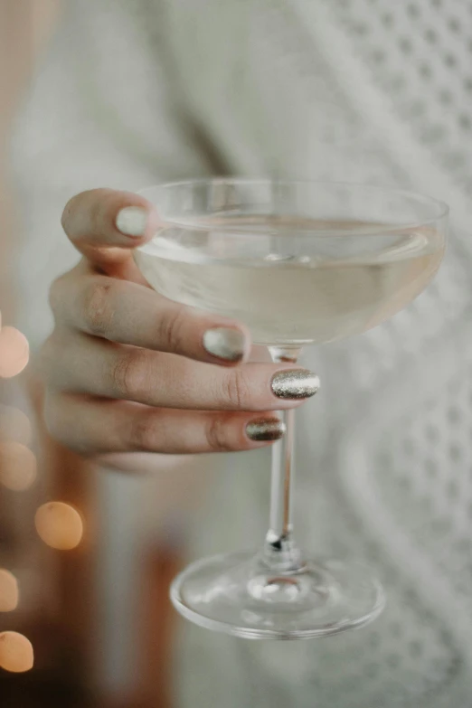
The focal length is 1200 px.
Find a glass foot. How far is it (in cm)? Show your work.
Location: (276, 598)
Edge pixels: (171, 592), (384, 601)
Size in pixels = √((384 − 171)² + (601 − 592)²) = 213 px
Physical size ≈ 7.1 cm
Depth = focal length × physical size / size in pixels = 1200 × 7.1 / 213 = 40.0 cm
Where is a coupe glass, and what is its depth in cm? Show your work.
Location: (284, 312)
Edge pixels: (273, 637), (298, 182)
Size in pixels = √((298 − 273)² + (637 − 182)²) = 456 px
Physical size ≈ 14.1 cm
Depth = focal length × physical size / size in pixels = 1200 × 14.1 / 456 = 37.1 cm
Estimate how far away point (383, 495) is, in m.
0.51
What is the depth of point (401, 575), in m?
0.51
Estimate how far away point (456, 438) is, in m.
0.49
